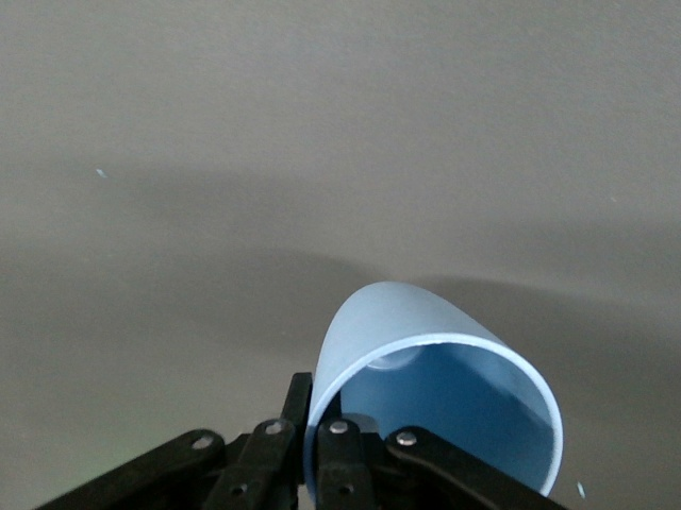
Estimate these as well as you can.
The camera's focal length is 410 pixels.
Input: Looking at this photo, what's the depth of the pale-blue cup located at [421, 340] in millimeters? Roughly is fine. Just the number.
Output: 123
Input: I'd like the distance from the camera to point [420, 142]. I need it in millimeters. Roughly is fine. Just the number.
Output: 239
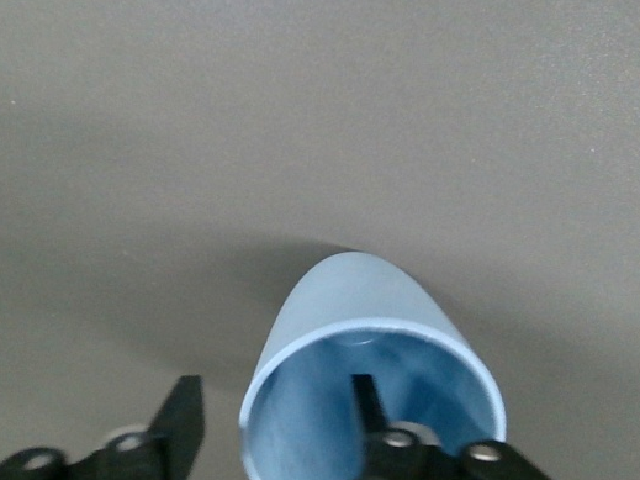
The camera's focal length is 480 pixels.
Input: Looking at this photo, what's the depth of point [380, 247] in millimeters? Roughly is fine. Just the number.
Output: 233
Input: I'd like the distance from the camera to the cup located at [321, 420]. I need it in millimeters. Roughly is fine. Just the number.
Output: 193
